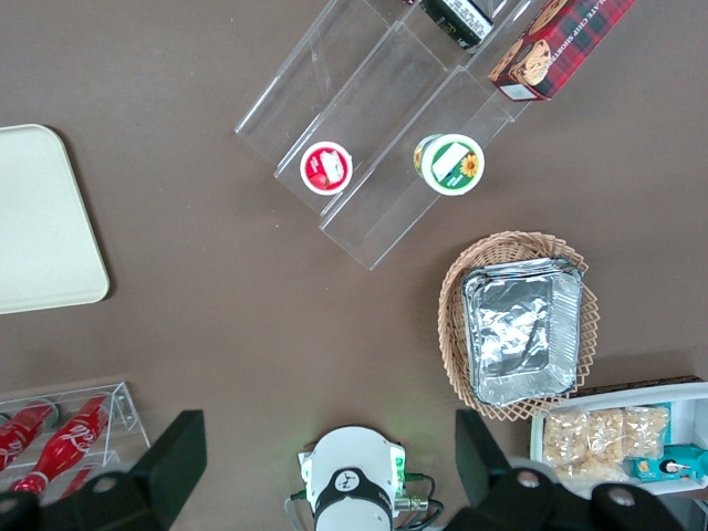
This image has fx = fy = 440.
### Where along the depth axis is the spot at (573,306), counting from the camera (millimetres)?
602 millimetres.

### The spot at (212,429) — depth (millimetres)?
734 millimetres.

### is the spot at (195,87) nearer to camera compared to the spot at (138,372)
Yes.

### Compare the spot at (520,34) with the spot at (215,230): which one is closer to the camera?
The spot at (520,34).

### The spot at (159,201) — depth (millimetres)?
600 millimetres.

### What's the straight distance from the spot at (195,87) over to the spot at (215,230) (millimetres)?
186 millimetres.

